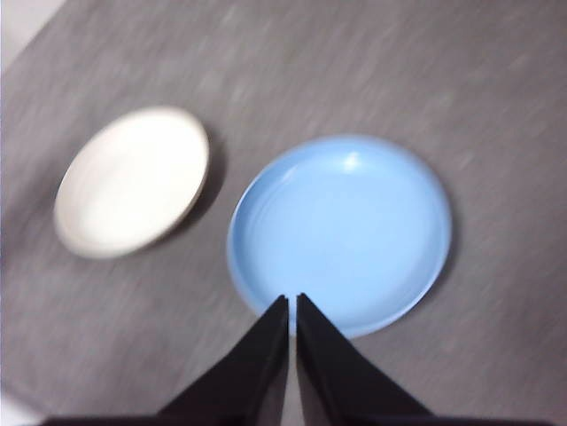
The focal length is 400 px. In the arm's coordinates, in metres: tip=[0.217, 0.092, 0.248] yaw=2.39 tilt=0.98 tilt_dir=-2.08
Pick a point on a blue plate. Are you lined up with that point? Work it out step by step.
Blue plate: pixel (343, 222)
Spot straight below the gripper: (392, 404)
Gap right in the image: about -0.024 m
Gap up in the image: about 0.159 m
Image right, in the arm's axes = (cos(yaw), sin(yaw)) = (cos(2.39), sin(2.39)) = (-0.731, 0.683)
Image up, in the arm's axes = (-sin(yaw), cos(yaw)) = (-0.683, -0.731)
Move = gap right * image right + gap up * image up = -0.024 * (-0.731, 0.683) + 0.159 * (-0.683, -0.731) = (-0.091, -0.133) m
Target = tip + move = (0.217, 0.092) + (-0.091, -0.133) = (0.126, -0.041) m
Distance to move = sqrt((-0.091)^2 + (-0.133)^2) = 0.161 m
Lined up (within 0.02 m)? 0.161 >= 0.02, so no
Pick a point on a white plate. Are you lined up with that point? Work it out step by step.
White plate: pixel (133, 182)
Spot straight below the gripper: (392, 404)
Gap right in the image: about -0.274 m
Gap up in the image: about 0.253 m
Image right, in the arm's axes = (cos(yaw), sin(yaw)) = (cos(2.39), sin(2.39)) = (-0.731, 0.683)
Image up, in the arm's axes = (-sin(yaw), cos(yaw)) = (-0.683, -0.731)
Move = gap right * image right + gap up * image up = -0.274 * (-0.731, 0.683) + 0.253 * (-0.683, -0.731) = (0.027, -0.372) m
Target = tip + move = (0.217, 0.092) + (0.027, -0.372) = (0.244, -0.280) m
Distance to move = sqrt(0.027^2 + (-0.372)^2) = 0.373 m
Lined up (within 0.02 m)? 0.373 >= 0.02, so no
